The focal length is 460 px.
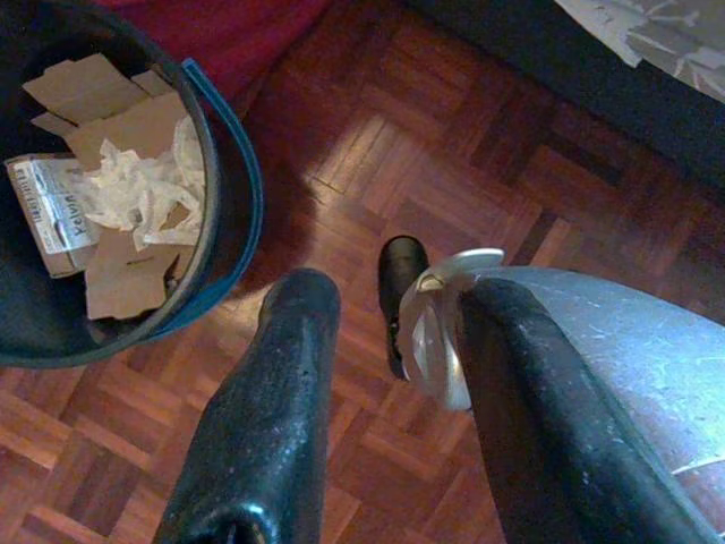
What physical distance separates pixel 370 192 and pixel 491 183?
167 millimetres

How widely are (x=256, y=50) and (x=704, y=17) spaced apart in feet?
1.522

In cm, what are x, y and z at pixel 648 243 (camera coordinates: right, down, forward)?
(40.2, -4.4, 63.2)

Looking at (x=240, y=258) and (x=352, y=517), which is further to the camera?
(x=352, y=517)

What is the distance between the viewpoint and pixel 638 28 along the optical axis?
1.346ft

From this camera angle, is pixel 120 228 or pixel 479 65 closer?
pixel 120 228

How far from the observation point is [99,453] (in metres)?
0.682

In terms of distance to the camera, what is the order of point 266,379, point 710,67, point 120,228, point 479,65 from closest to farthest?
point 266,379
point 710,67
point 120,228
point 479,65

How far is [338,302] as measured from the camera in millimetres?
95

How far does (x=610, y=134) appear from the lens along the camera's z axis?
62.0 cm

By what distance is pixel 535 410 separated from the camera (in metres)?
0.061

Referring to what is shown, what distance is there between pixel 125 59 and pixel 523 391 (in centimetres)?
47.2

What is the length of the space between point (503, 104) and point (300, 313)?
629mm

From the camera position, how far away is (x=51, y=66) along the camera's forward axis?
16.97 inches

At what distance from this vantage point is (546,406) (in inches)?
2.37

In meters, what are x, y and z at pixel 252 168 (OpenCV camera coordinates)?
(-0.103, -0.099, 0.428)

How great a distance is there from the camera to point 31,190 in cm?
48.8

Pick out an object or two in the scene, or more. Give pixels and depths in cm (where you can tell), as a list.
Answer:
- dark blue bin (232, 193)
- parquet floor (453, 149): 62.8 cm
